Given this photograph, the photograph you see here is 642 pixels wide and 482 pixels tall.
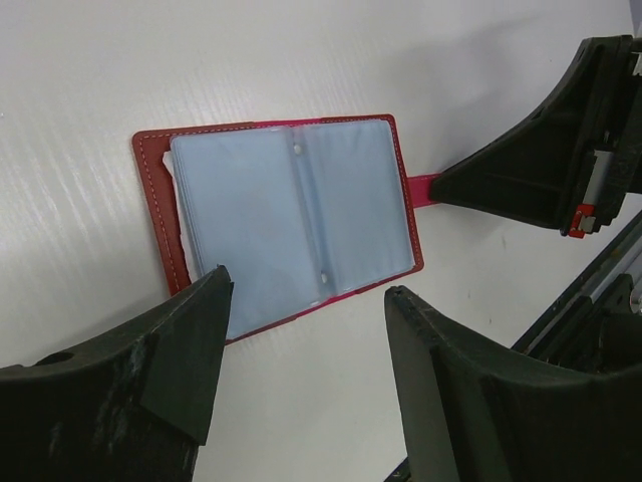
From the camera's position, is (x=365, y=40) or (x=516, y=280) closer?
(x=365, y=40)

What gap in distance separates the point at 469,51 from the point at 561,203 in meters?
0.155

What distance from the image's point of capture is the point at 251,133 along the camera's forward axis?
198 mm

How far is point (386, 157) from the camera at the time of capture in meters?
0.242

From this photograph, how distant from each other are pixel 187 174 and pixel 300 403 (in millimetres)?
134

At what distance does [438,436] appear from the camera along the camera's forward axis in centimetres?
8.2

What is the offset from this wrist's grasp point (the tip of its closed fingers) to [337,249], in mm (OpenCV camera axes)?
(14, -17, 70)

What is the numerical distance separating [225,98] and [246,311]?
10.5 centimetres

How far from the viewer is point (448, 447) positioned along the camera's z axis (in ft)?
0.248

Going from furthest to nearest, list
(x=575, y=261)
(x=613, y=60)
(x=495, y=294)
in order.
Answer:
1. (x=575, y=261)
2. (x=495, y=294)
3. (x=613, y=60)

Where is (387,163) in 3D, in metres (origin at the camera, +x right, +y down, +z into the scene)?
(0.039, -0.051, 0.242)

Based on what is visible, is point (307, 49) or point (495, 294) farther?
point (495, 294)

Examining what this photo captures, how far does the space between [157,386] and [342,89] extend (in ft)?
0.650

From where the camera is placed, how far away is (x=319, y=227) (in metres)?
0.213

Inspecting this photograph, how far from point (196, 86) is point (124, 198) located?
63 millimetres

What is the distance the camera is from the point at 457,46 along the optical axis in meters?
0.298

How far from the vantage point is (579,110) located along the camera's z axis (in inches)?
8.09

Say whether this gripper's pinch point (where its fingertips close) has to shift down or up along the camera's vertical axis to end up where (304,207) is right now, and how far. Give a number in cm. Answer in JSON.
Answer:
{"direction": "up", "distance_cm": 3.9}

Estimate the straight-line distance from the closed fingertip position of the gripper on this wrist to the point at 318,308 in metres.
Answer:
0.074

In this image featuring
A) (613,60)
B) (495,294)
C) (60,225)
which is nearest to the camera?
(60,225)

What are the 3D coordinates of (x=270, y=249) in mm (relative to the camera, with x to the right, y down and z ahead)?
(-27, 2, 198)

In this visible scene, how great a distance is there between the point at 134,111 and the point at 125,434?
0.465 ft

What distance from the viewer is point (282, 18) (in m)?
0.212

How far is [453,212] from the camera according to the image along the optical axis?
0.954ft

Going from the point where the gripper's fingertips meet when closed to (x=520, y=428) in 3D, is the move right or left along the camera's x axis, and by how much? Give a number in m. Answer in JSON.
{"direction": "right", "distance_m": 0.033}

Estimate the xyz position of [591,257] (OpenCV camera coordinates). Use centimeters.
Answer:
(29.1, 1.3, 42.3)
